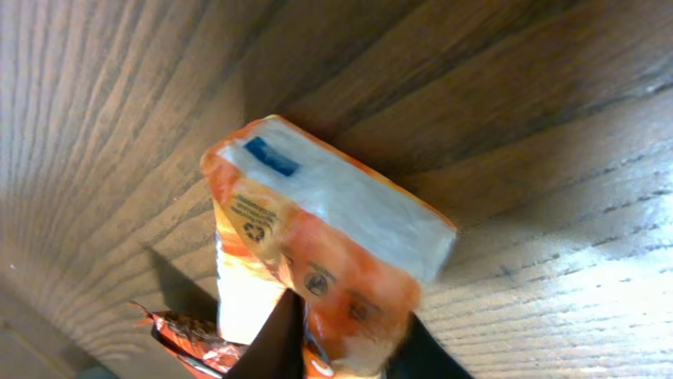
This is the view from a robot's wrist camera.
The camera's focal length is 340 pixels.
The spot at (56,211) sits 19 centimetres from the camera.
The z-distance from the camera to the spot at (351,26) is 7 centimetres.
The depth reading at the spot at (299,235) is 7 centimetres.
